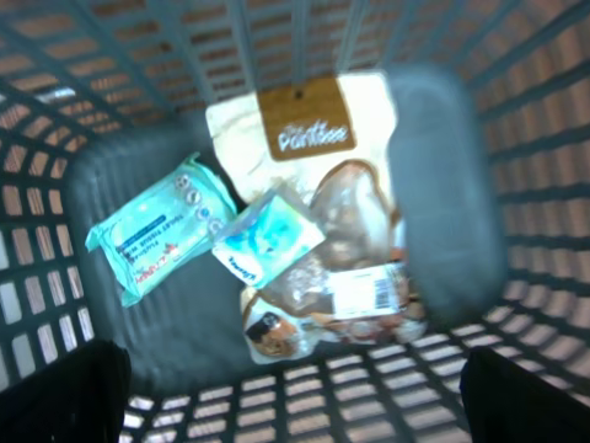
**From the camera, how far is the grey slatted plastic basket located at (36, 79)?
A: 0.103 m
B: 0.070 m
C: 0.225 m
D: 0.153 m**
C: 0.225 m

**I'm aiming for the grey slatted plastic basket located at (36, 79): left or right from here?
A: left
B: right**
A: left

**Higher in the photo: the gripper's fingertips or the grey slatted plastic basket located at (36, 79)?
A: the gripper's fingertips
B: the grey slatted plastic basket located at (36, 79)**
B: the grey slatted plastic basket located at (36, 79)

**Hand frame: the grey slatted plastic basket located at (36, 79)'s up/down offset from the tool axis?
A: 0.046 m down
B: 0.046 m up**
B: 0.046 m up

